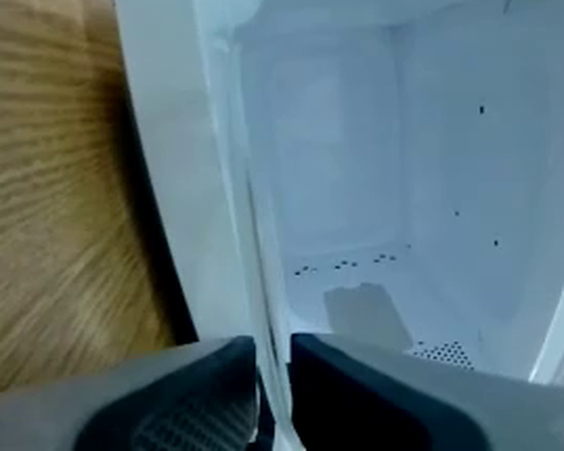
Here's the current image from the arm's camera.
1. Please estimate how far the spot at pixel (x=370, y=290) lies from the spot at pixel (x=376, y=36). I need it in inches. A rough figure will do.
Roughly 11 inches.
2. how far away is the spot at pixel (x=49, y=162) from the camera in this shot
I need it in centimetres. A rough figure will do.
Roughly 8 centimetres.
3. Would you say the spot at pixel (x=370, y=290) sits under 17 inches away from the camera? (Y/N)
Y.
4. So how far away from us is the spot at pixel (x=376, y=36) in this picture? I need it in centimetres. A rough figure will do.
Roughly 30 centimetres.
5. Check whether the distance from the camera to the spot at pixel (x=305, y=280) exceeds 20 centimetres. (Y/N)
Y.
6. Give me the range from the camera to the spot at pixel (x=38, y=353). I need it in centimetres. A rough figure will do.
Roughly 7 centimetres.
